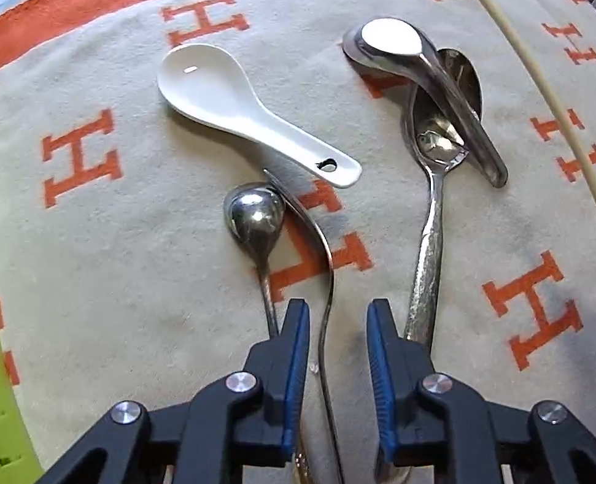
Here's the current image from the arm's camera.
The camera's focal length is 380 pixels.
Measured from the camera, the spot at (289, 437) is 7.3 centimetres away.
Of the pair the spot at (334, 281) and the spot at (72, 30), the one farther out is the spot at (72, 30).
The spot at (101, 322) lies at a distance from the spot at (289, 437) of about 11.1 centimetres.
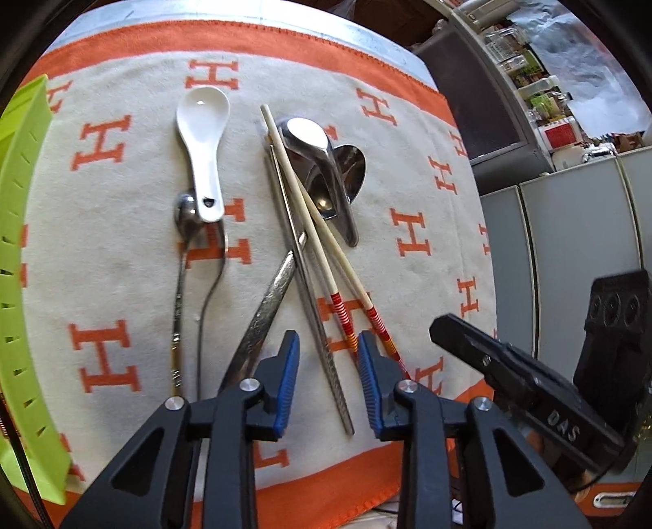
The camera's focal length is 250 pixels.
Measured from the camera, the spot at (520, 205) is 48.7 centimetres away.
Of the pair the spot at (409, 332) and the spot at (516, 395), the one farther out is the spot at (409, 332).
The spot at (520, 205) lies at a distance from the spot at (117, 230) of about 75.9 centimetres.
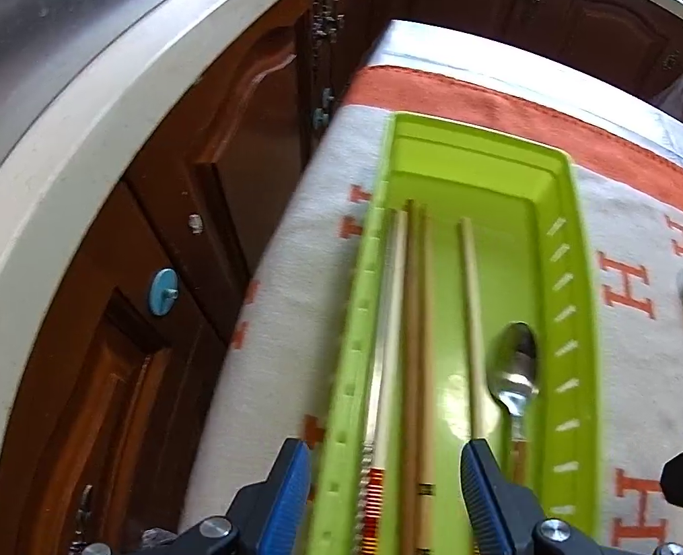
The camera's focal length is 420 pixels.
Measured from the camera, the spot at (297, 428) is 19.0 centimetres away.
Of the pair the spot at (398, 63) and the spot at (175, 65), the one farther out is the spot at (398, 63).
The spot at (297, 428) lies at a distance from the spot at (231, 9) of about 28.2 centimetres.
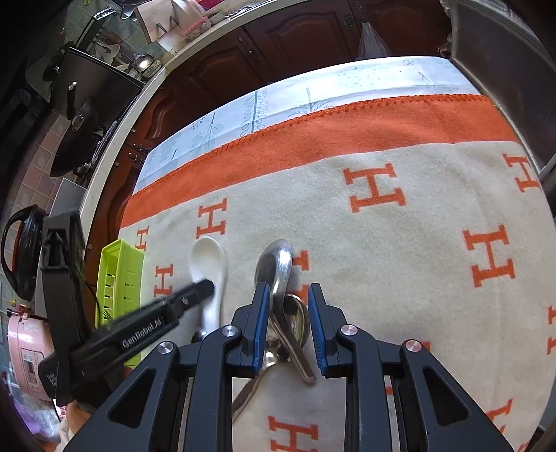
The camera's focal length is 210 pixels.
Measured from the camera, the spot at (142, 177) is 39.3 centimetres away.
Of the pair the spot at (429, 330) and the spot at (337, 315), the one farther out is the spot at (429, 330).
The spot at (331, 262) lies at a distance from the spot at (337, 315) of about 7.6 centimetres.
